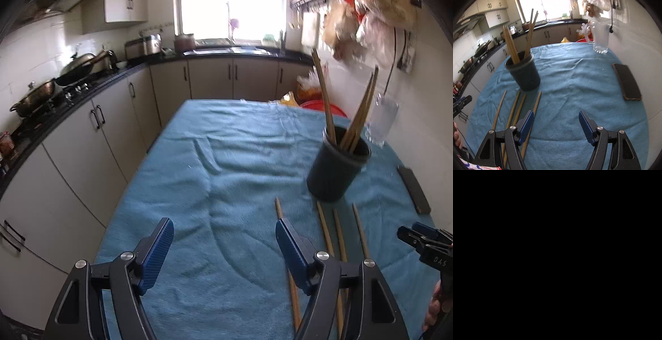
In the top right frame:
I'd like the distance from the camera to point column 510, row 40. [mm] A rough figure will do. Maybe 179 mm.
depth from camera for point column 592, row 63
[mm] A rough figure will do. It's 268 mm away.
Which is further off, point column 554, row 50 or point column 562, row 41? Point column 562, row 41 is farther.
